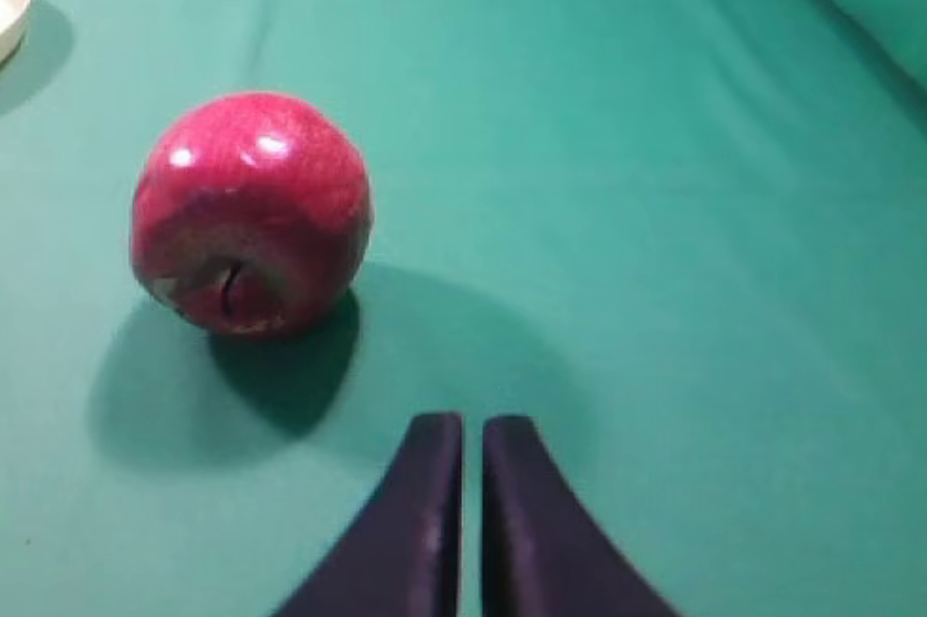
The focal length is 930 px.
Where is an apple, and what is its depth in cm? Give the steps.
Position in the image: (250, 211)
Endpoints: (251, 93), (251, 334)
Size in pixels = 334 − 93 = 241 px
Real size ≈ 7.7 cm
Distance from the camera = focal length × real size / size in pixels = 930 × 7.7 / 241 = 29.7 cm
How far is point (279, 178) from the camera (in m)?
0.28
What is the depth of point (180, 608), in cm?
24.5
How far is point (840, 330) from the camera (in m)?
0.33
